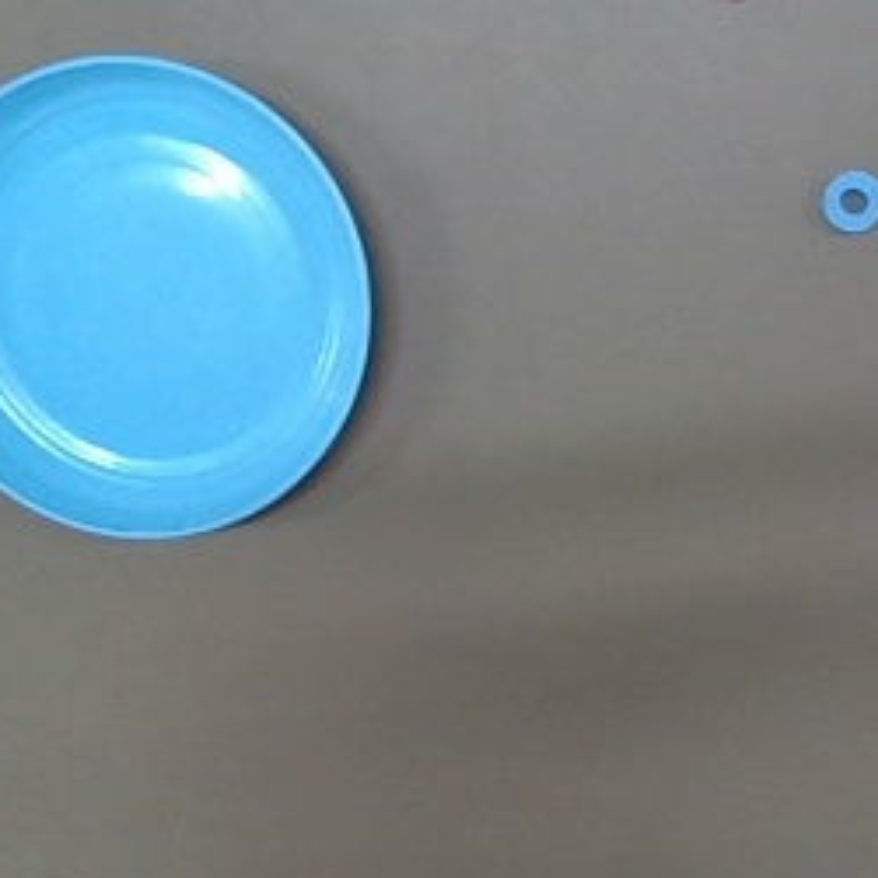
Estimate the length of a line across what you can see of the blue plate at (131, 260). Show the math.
Physical size ≈ 19.8 cm
Opposite edges: (132, 57), (132, 536)
Apparent size = 536 - 57 = 479 px
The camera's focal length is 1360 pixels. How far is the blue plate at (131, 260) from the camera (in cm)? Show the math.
Depth = focal length · physical size / apparent size = 1360 · 19.8 / 479 = 56.2 cm
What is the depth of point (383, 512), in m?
0.588
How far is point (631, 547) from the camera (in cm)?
58.8
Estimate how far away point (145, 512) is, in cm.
57.6
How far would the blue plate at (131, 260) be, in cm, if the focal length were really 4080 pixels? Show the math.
Depth = focal length · physical size / apparent size = 4080 · 19.8 / 479 = 168.7 cm
